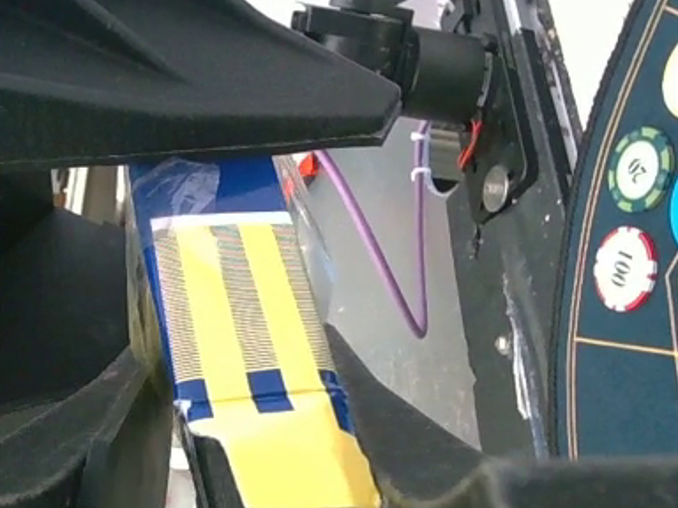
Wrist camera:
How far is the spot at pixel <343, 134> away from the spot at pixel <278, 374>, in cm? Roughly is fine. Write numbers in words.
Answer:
five centimetres
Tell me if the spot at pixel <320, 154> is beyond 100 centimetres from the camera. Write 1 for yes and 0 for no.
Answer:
0
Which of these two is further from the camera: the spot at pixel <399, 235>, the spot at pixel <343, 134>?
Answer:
the spot at pixel <399, 235>
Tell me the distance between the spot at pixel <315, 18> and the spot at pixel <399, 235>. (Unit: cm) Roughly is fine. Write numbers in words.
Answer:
twenty-five centimetres
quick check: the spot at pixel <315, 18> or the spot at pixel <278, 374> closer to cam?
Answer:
the spot at pixel <278, 374>
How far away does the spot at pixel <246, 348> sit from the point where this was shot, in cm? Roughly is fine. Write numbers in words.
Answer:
eight centimetres
